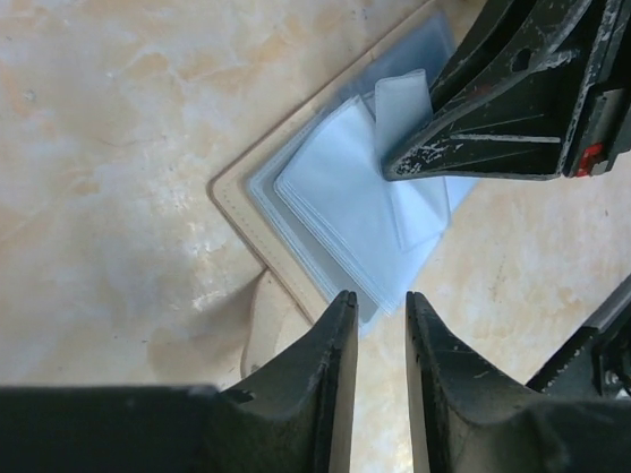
Prompt: does the camera sit more than 5 cm from the point at [517, 394]
(Y/N)
Response: Y

Prompt: Tell me the distance from the viewpoint to the point at [151, 226]. Report lengths in centimetres. Round it.
Response: 18 cm

Prompt: Measure the point at [602, 200] to the point at [284, 109], straight line. Report lengths in centimetres. Round it.
Response: 35 cm

Prompt: For the log: distance between the point at [114, 465] and the point at [107, 234]? Report lengths in centimetres. Round it.
Response: 15 cm

